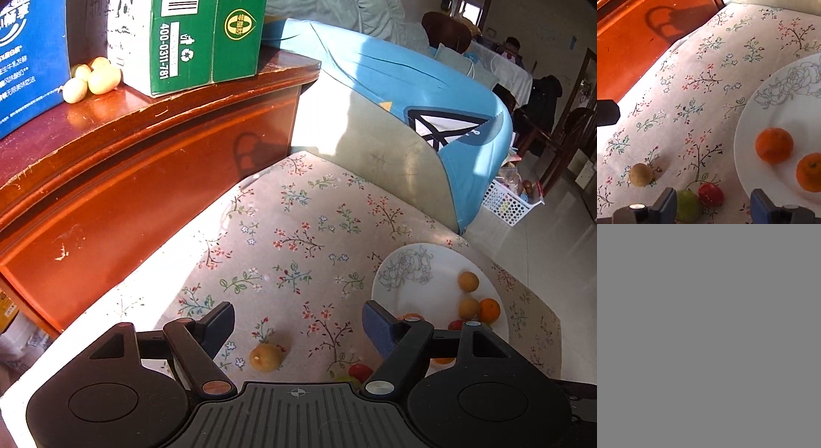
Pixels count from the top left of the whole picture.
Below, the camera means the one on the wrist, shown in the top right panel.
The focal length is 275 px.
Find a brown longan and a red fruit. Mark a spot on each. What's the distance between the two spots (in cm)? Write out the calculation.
Brown longan: pixel (641, 174), depth ≈ 28.0 cm
Red fruit: pixel (711, 194), depth ≈ 23.9 cm
Difference across the image ≈ 7.4 cm
Depth difference = 28.0 - 23.9 = 4.1 cm
Total distance = sqrt(difference across the image^2 + depth difference^2) = sqrt(7.4^2 + 4.1^2) = 8.5 cm
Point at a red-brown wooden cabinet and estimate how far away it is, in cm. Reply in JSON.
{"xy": [612, 30], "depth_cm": 37.4}
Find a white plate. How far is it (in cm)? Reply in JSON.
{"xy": [789, 104], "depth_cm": 27.2}
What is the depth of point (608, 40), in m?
0.377
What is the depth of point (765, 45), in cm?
35.0
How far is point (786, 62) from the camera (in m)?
0.315
